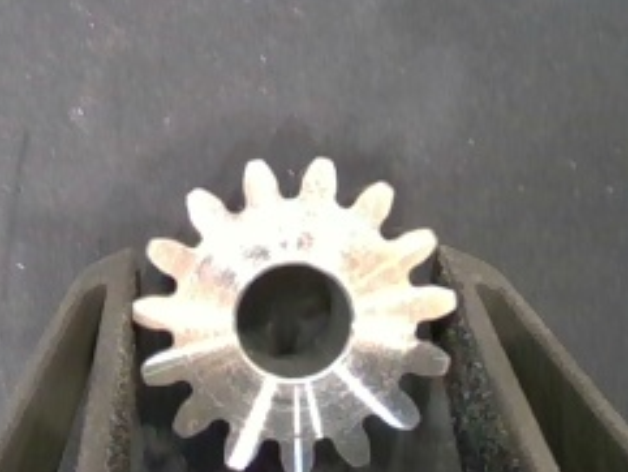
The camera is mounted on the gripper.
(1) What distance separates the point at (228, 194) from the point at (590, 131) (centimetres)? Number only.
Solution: 5.6
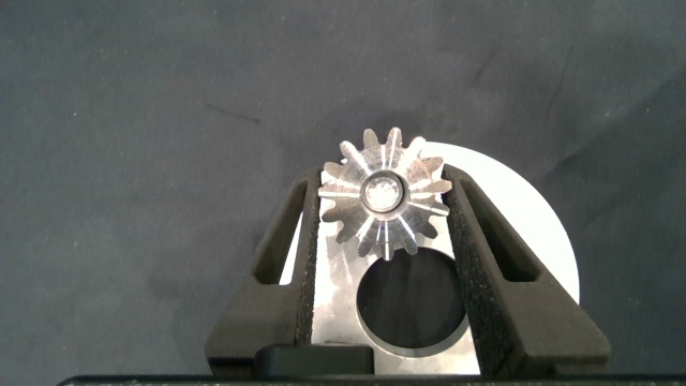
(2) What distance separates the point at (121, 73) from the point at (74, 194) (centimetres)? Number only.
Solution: 6.2
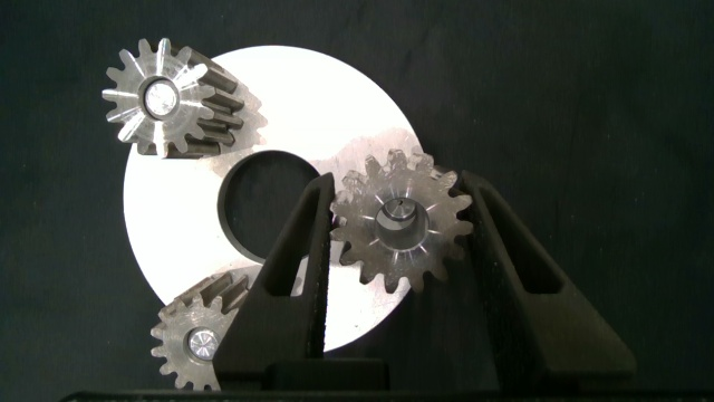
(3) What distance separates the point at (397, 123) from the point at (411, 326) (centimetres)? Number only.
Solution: 9.3
